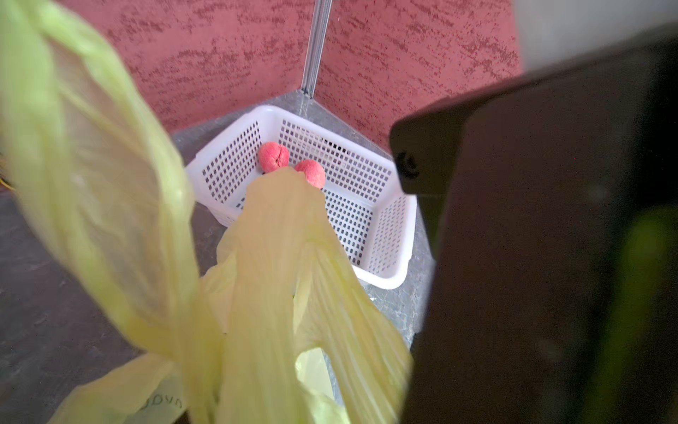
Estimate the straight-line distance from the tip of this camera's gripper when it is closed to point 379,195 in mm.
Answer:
449

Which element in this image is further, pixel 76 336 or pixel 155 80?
pixel 155 80

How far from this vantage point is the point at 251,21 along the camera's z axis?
0.529m

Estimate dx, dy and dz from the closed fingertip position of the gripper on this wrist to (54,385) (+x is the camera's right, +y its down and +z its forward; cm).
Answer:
(-30.4, 12.6, 16.1)

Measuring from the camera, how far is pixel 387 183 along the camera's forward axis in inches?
20.08

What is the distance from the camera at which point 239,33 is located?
51.9 centimetres

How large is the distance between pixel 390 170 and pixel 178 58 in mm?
457

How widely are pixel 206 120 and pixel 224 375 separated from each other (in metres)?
0.639

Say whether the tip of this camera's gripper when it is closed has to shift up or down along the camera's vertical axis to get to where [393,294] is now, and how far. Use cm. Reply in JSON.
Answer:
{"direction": "down", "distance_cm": 9.4}

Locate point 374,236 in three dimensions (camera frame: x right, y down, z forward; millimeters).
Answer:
(76, 49, 478)

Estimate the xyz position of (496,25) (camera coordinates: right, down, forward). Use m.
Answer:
(0.335, -0.362, 0.498)

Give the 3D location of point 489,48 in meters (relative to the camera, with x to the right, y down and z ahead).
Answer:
(0.336, -0.332, 0.521)

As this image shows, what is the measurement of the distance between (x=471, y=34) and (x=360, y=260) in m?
0.527

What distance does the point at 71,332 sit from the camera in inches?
11.18

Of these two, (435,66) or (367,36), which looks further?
(367,36)

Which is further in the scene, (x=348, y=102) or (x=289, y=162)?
(x=348, y=102)

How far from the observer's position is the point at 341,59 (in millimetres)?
723

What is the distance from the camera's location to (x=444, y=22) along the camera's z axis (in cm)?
54.3

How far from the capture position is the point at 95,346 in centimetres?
28.3

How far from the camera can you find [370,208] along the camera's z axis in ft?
1.771

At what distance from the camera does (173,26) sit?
415 millimetres

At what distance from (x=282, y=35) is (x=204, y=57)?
22.8 centimetres

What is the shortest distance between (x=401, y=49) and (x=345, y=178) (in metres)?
0.370

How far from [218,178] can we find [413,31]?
562 mm

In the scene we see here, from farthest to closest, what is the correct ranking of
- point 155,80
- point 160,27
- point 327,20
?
point 327,20
point 155,80
point 160,27

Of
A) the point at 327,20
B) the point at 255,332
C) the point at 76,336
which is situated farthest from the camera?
the point at 327,20

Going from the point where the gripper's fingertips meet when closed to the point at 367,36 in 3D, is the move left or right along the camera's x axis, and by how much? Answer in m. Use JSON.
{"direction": "right", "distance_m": 0.083}
